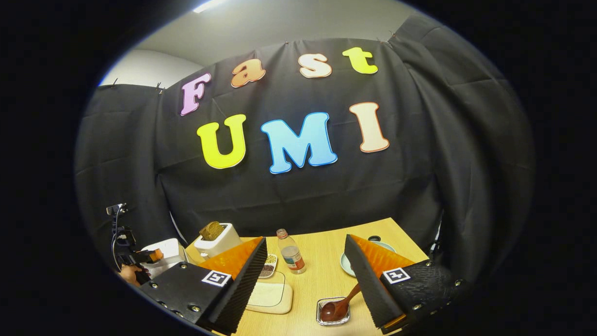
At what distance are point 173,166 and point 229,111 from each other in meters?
0.550

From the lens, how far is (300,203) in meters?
0.797

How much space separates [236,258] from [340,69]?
1.014m

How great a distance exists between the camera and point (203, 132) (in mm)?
783

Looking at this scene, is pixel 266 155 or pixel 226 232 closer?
pixel 226 232

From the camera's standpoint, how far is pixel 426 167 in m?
0.681

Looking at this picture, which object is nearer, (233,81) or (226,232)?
(226,232)

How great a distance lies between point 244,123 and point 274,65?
17.81 inches

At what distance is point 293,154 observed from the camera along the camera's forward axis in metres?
0.781

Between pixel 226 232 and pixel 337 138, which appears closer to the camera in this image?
pixel 226 232

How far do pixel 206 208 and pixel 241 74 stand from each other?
95.7 centimetres

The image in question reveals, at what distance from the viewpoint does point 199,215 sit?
0.824 meters

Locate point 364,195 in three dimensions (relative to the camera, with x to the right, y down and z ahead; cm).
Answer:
(34.4, 15.9, 75.4)

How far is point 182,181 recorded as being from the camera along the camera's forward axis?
2.616ft

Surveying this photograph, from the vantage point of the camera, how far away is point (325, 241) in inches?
24.12

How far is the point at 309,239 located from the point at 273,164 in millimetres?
448

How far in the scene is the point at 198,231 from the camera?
0.824 m

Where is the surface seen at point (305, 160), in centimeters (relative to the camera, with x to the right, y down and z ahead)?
(3.6, -4.1, 77.9)

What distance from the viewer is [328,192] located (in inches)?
30.70

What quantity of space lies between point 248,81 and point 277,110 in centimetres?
31.1

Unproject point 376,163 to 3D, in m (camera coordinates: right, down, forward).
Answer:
(0.397, -0.028, 0.738)
